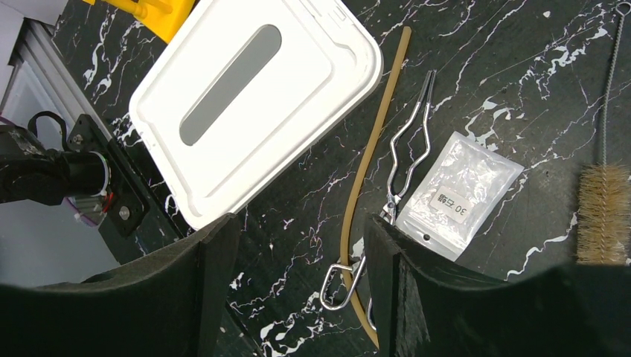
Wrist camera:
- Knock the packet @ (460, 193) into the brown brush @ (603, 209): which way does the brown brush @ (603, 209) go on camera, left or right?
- Right
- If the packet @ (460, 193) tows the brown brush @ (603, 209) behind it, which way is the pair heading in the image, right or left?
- Left
